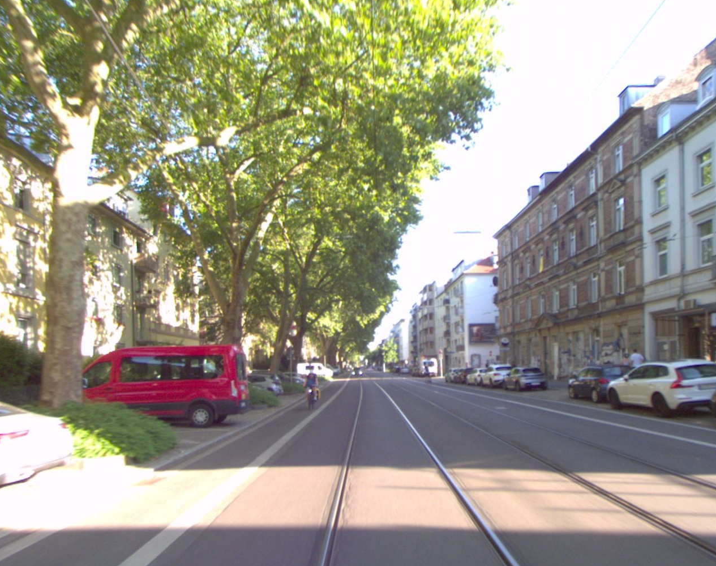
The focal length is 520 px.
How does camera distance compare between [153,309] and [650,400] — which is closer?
[650,400]

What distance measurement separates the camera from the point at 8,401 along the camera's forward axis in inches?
746

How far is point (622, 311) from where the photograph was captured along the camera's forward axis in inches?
1166

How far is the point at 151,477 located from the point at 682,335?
24.6 meters

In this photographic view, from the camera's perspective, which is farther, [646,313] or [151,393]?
[646,313]

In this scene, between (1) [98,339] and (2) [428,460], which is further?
(1) [98,339]

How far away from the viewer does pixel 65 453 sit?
7371mm

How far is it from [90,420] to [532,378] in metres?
24.6

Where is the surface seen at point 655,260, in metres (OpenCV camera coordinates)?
(15.40, -1.05, 26.88)

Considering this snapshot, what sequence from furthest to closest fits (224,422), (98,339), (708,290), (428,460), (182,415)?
(98,339) → (708,290) → (224,422) → (182,415) → (428,460)

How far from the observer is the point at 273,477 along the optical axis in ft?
25.7

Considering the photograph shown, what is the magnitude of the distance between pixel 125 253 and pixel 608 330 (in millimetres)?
33282

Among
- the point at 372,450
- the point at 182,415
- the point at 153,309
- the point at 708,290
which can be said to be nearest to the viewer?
the point at 372,450

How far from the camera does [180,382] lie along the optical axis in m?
14.9

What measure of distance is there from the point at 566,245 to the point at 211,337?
40001mm

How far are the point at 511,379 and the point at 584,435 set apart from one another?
2042cm

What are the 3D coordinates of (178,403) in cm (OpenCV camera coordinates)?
(-524, 355, 1482)

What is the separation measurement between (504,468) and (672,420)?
9.70 m

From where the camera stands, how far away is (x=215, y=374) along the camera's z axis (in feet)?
55.1

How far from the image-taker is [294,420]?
17444 mm

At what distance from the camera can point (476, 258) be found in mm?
77059

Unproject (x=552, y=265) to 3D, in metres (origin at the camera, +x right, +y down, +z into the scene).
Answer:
(15.37, -1.19, 41.00)

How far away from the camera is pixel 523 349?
4743 cm
